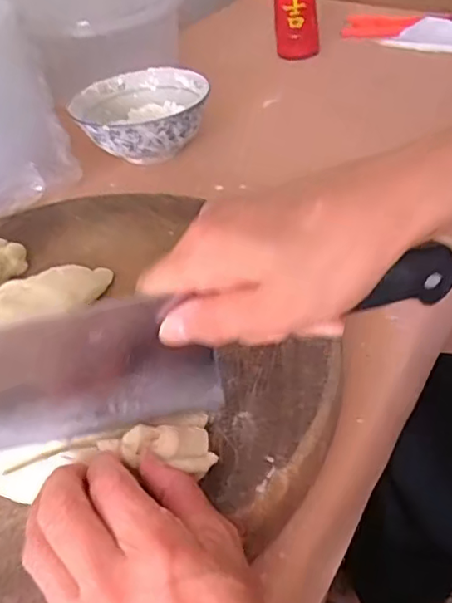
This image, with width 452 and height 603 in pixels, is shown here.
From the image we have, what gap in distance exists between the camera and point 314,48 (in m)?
0.845

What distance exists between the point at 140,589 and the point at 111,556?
0.058ft

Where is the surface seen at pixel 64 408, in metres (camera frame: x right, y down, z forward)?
(-0.075, 0.050, 0.279)

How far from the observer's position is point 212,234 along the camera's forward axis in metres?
0.225

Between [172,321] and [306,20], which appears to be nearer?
[172,321]

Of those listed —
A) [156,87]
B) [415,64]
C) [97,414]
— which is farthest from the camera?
[415,64]

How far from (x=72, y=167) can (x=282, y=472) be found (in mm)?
441

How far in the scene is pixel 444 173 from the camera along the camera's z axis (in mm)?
223

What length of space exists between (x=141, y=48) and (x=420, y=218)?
72.8cm

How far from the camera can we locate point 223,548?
0.242m

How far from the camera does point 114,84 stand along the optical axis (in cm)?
69.2

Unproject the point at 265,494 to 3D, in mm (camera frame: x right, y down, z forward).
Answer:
(20, 94, 284)

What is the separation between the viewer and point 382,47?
2.728 ft

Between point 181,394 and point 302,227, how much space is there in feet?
0.379

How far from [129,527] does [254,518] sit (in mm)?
72

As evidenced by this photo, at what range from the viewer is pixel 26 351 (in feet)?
0.834

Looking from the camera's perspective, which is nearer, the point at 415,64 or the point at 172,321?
the point at 172,321

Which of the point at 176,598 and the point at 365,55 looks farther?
the point at 365,55

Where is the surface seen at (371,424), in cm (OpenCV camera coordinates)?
(9.3, 7.8, 36.7)

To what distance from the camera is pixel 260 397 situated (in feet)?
1.085

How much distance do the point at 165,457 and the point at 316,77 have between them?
0.665 m

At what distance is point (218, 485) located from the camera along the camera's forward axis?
0.291 meters

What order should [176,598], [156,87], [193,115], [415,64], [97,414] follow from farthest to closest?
[415,64] → [156,87] → [193,115] → [97,414] → [176,598]
